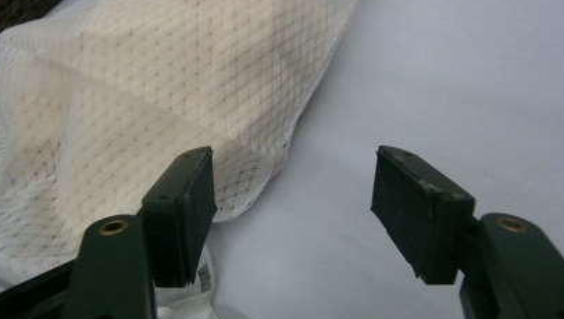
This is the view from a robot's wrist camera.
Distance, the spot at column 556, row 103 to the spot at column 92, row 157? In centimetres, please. ~24.5 centimetres.
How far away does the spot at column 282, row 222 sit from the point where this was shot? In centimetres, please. ~16.8 centimetres.
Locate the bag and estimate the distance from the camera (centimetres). column 157, row 111, 14.3 centimetres
